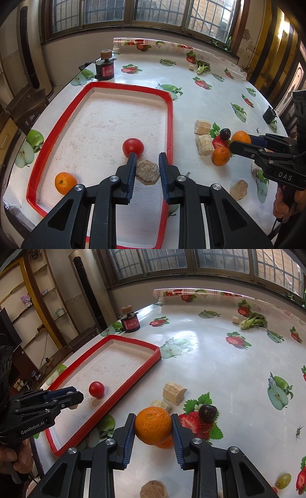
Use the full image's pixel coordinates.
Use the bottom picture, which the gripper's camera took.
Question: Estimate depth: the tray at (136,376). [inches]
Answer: 9.2in.

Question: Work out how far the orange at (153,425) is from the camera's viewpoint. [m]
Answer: 0.095m.

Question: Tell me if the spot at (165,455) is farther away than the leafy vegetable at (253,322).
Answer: No.

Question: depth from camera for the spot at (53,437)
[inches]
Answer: 7.3in.

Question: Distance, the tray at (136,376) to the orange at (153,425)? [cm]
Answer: 14.7cm.

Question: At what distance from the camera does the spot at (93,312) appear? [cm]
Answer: 164.0cm.

